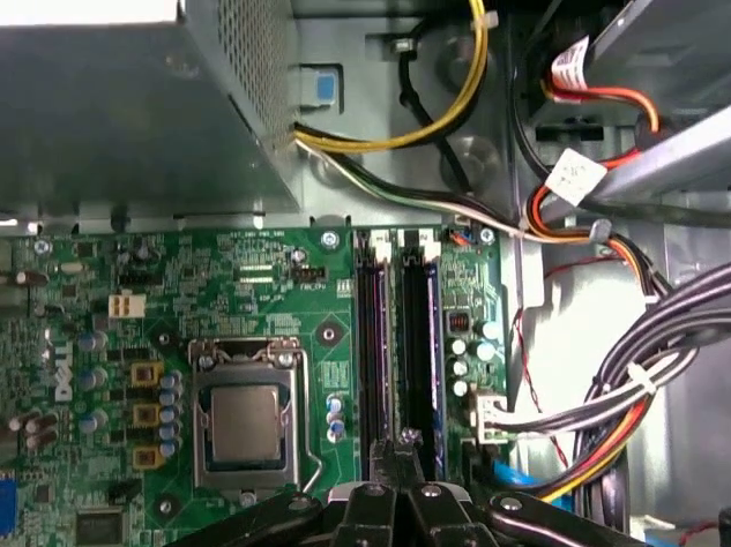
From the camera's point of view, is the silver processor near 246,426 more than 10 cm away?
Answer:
Yes.
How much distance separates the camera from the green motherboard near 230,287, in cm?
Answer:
Around 21.1 cm.
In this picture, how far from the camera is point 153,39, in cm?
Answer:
It's 7.7 cm away.
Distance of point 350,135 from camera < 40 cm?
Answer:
Yes.
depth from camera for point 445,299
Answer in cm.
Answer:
I'd estimate 21.0 cm.
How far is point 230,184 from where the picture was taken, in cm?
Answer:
16.8 cm or so.
